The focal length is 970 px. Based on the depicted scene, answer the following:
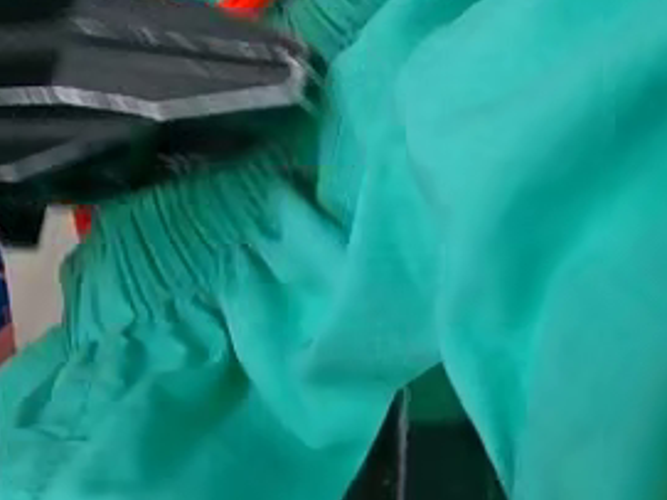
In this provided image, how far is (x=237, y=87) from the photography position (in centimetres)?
12.6

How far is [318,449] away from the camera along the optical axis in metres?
0.114

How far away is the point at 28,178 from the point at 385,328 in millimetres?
62

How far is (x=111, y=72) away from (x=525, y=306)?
7.9cm

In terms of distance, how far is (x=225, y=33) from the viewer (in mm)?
129

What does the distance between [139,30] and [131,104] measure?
0.010 metres

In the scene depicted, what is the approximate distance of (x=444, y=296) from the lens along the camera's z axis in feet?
0.237

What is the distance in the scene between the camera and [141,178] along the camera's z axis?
144mm

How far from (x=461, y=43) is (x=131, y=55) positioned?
0.057m

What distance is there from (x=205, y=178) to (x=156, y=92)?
0.72 inches

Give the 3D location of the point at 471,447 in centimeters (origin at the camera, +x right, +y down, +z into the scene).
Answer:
(1.0, 1.4, 6.9)

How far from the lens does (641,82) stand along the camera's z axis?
0.209ft

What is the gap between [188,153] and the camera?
0.138 metres

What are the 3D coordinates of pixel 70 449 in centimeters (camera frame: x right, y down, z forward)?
(-3.9, 3.0, 14.9)

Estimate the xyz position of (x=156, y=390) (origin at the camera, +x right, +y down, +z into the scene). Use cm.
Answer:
(-2.6, 2.1, 14.4)

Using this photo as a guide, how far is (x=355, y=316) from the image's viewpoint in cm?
10.6

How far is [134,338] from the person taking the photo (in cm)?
15.7

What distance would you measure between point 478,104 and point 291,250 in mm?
58
